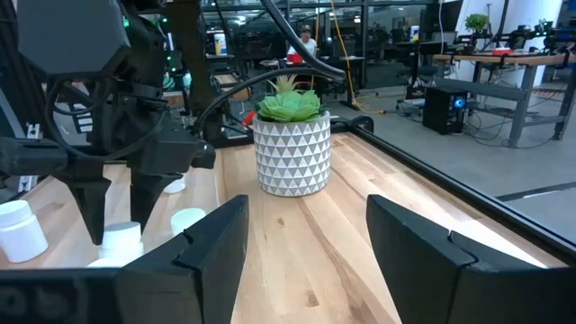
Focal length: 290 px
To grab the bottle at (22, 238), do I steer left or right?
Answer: Compared with the jaws, the bottle at (22, 238) is off to the left.
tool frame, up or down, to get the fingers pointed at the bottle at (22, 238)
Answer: For pointing at the bottle at (22, 238), the required vertical shift in the gripper frame is down.
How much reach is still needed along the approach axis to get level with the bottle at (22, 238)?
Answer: Along the tool axis, the bottle at (22, 238) sits beyond the tool tip by 20.7 centimeters.
